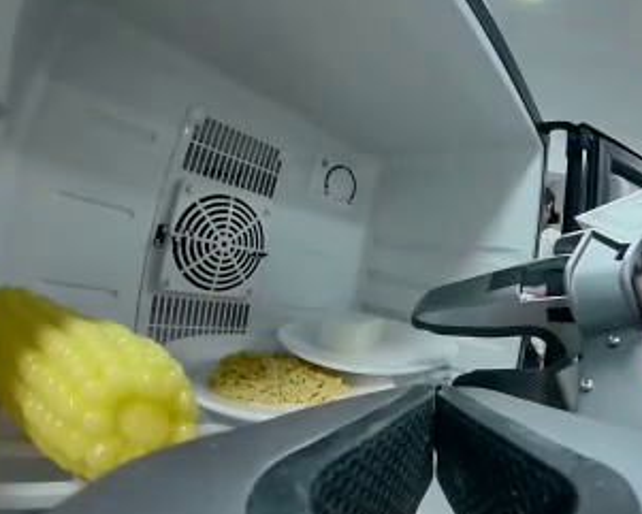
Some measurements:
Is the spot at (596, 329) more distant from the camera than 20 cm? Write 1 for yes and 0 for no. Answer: 0
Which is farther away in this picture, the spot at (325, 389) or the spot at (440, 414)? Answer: The spot at (325, 389)
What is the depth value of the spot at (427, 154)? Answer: 32 cm
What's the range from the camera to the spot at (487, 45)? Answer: 15 cm
